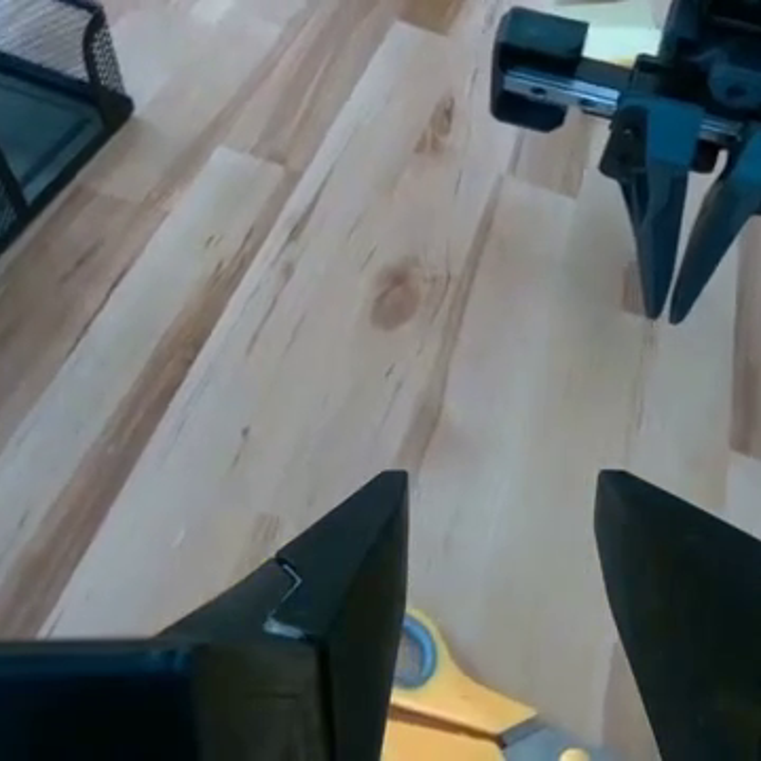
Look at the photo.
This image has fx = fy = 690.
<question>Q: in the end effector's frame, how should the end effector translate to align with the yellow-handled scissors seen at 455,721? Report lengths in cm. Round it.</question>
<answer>1 centimetre to the left and 12 centimetres down</answer>
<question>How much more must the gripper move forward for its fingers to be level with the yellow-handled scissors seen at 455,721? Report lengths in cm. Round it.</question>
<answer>8 centimetres</answer>
